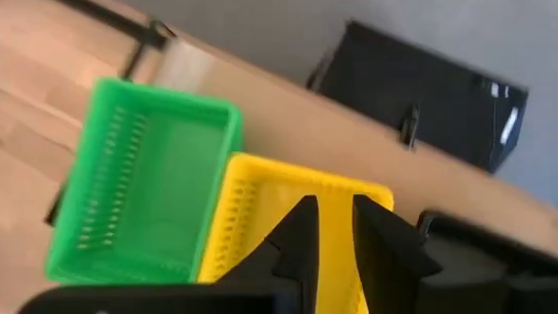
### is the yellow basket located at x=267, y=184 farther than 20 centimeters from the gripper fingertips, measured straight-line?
No

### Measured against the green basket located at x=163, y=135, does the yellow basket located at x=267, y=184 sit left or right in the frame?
right

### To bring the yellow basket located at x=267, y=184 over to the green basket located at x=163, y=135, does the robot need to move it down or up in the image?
up

